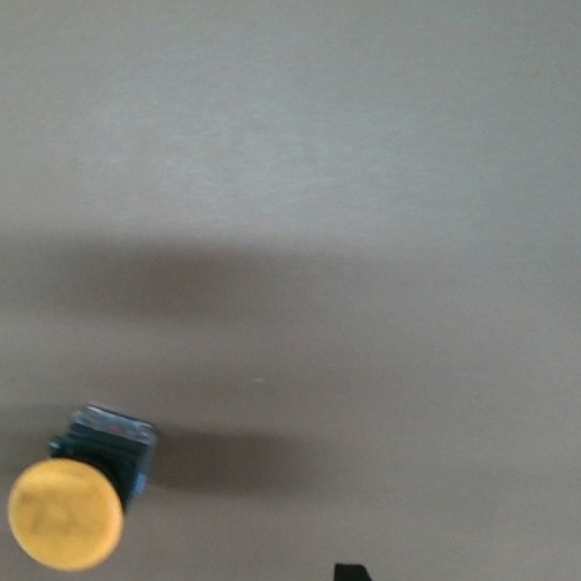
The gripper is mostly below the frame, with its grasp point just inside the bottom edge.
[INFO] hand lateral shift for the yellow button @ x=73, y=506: Left 31 millimeters
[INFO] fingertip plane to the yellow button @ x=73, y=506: 40 millimeters
